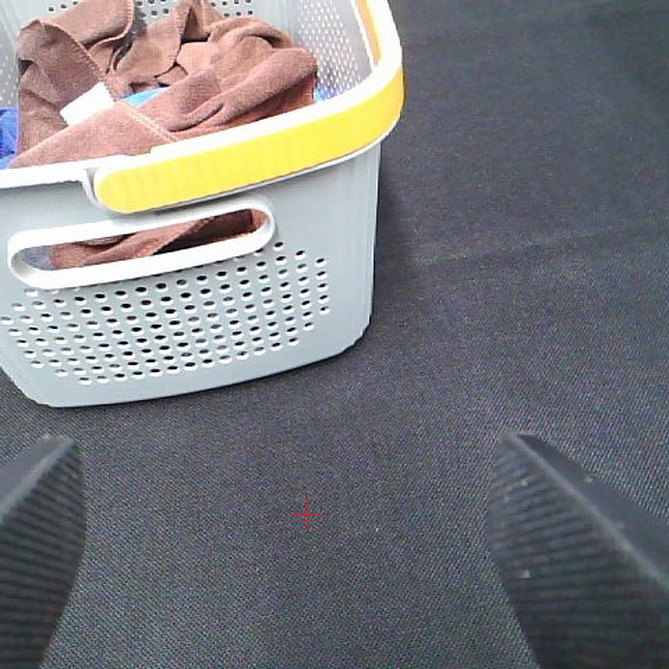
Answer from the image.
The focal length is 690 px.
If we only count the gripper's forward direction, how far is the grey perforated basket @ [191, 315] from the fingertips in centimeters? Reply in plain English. About 24.1 cm.
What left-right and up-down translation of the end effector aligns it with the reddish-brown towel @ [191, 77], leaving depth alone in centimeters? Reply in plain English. Needs 5.5 cm left and 5.1 cm up to point at the reddish-brown towel @ [191, 77].
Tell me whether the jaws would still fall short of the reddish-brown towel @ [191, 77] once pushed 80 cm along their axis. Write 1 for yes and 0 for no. 0
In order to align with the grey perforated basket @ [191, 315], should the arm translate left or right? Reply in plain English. Left for the grey perforated basket @ [191, 315].
